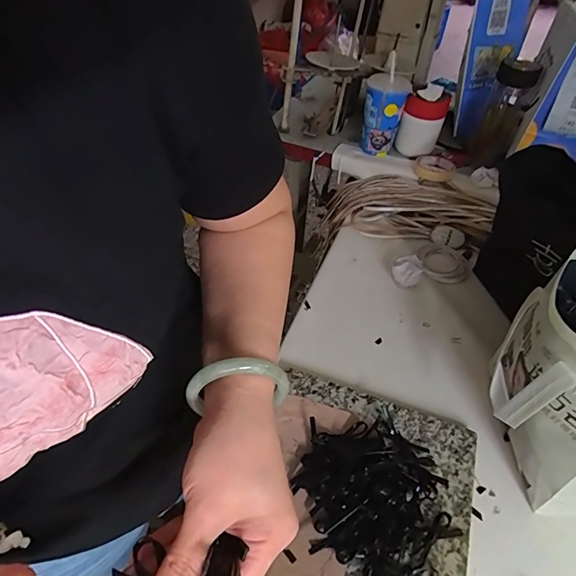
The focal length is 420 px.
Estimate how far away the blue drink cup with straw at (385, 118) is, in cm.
96.8
